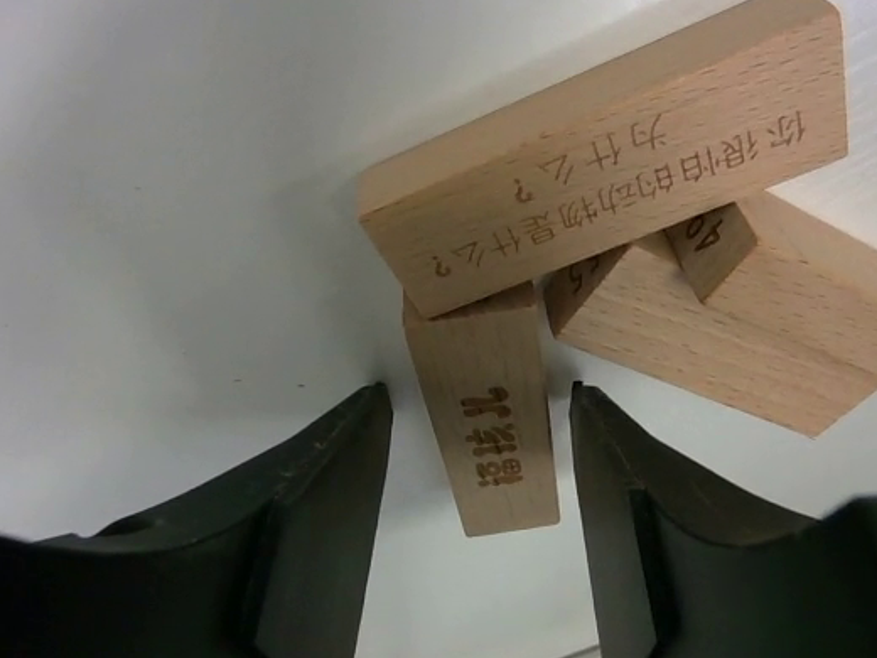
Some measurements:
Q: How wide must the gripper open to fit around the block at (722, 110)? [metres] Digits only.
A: 0.028
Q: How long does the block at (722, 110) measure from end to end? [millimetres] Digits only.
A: 74
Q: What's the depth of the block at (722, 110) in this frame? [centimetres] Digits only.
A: 9.6
